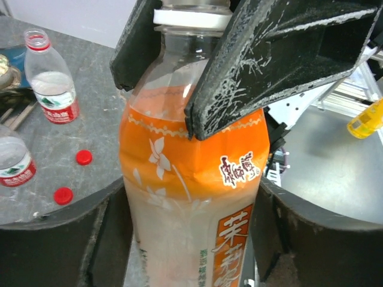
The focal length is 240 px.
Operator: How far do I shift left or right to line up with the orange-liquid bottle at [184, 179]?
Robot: Left by 0.002 m.
